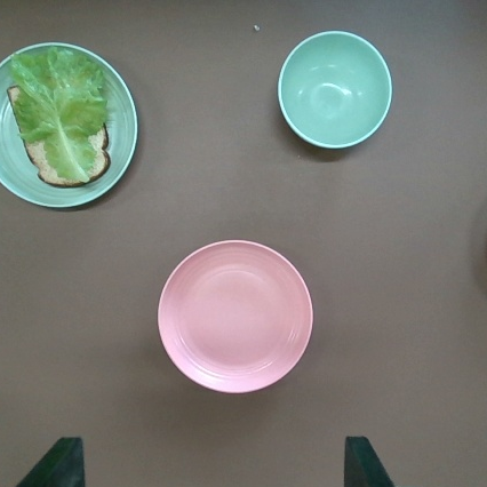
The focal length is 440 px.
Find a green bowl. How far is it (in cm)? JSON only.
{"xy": [335, 82], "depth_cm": 55.3}
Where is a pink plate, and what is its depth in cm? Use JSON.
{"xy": [236, 317], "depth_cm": 59.1}
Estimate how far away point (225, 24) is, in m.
0.560
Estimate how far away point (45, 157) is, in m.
0.543
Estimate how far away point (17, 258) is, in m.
0.583
